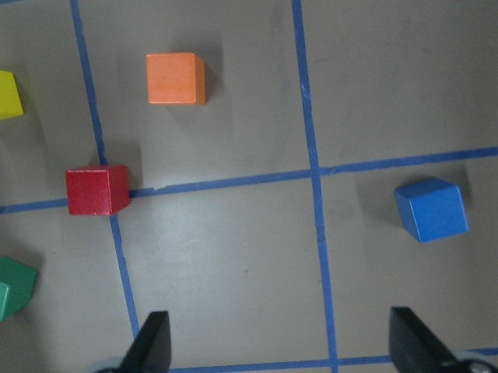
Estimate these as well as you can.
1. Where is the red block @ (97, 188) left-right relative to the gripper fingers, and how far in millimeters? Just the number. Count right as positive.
-176
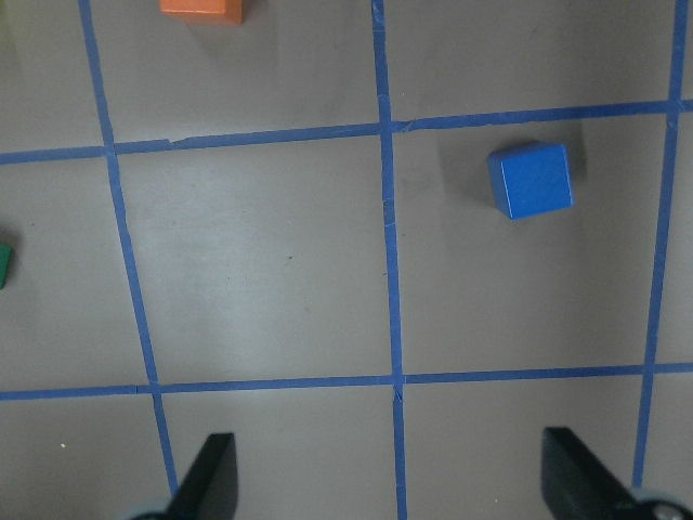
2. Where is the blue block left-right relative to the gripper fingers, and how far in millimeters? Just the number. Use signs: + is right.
126
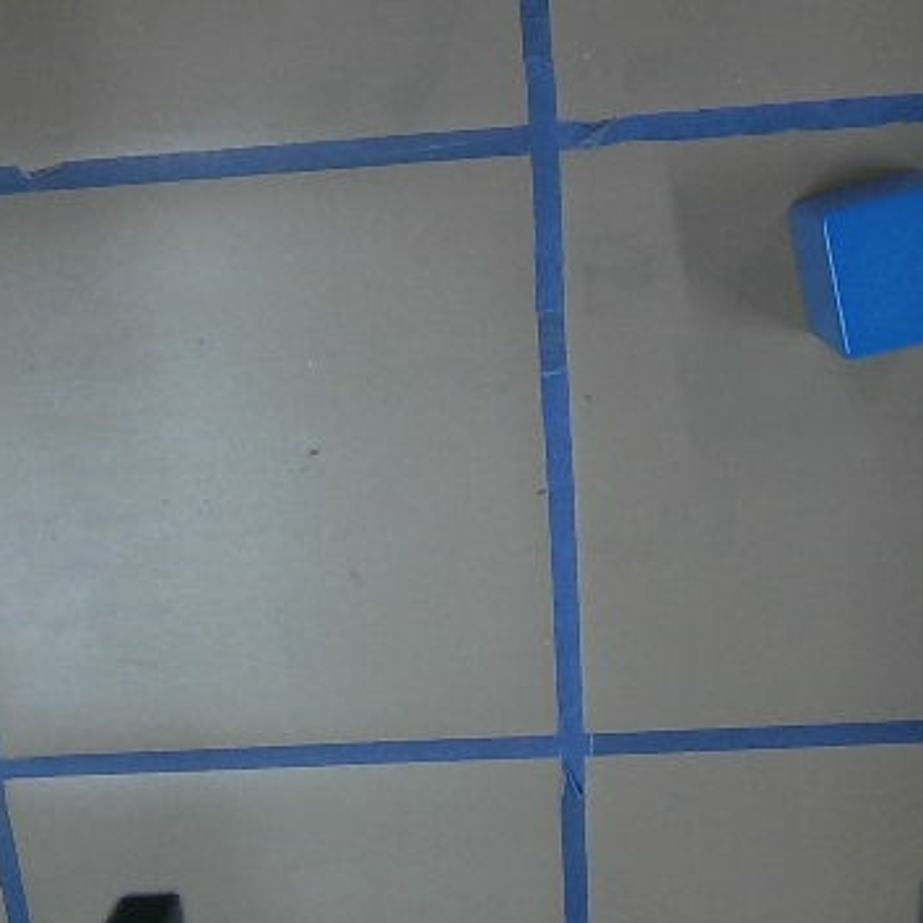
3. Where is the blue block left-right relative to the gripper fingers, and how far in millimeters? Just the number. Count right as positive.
125
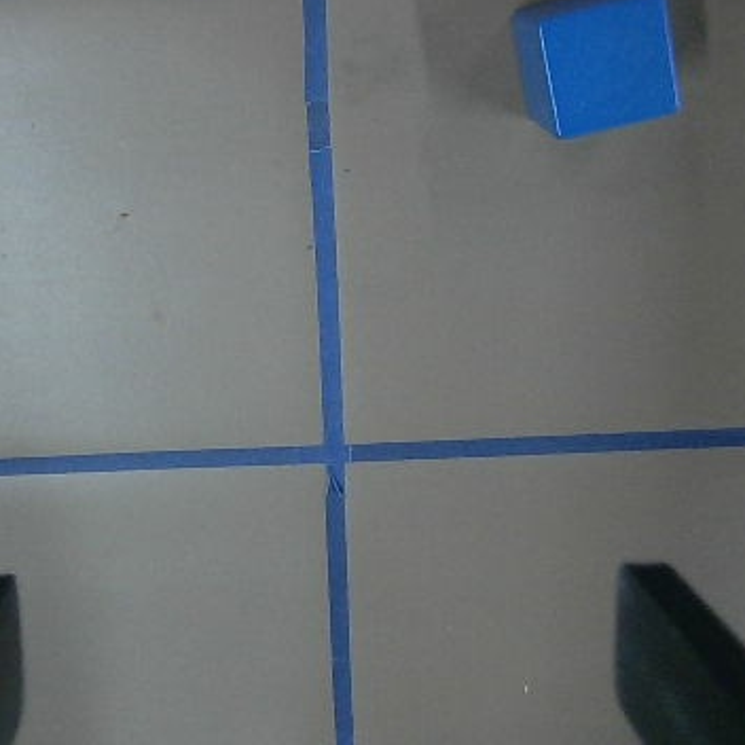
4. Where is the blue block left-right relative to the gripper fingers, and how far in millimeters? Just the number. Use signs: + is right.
127
